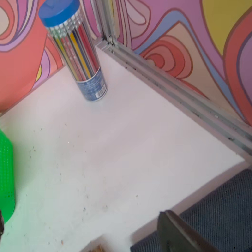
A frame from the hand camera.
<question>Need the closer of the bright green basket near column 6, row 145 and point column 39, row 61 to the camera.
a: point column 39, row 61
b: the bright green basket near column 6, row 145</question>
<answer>b: the bright green basket near column 6, row 145</answer>
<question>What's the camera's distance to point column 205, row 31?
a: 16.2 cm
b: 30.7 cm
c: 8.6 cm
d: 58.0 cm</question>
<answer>b: 30.7 cm</answer>
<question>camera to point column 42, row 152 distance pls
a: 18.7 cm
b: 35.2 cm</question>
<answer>b: 35.2 cm</answer>
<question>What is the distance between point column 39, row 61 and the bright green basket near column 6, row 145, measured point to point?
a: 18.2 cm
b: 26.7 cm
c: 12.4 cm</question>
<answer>b: 26.7 cm</answer>
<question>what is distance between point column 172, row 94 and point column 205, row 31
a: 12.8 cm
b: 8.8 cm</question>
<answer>a: 12.8 cm</answer>
